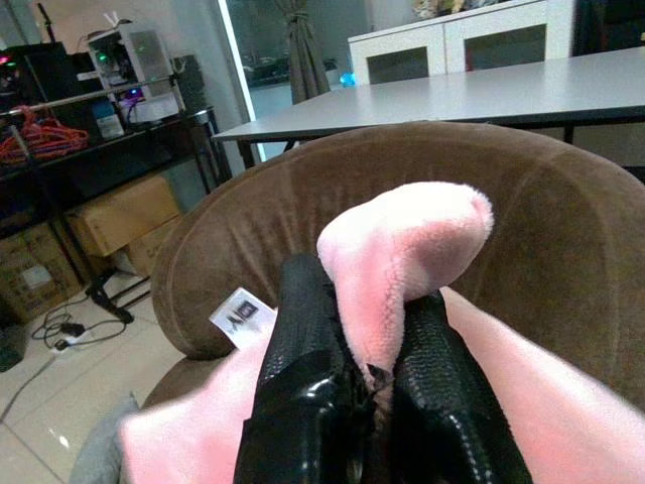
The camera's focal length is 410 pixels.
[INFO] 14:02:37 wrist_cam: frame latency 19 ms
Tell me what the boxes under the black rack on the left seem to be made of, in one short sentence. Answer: They seem to be made of cardboard.
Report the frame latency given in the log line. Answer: 19 ms
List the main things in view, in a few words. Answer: Gripper, pink plush, brown chair, table, cabinet, boxes, computers
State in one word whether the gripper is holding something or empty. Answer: Holding
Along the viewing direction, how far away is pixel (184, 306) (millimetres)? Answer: 782 millimetres
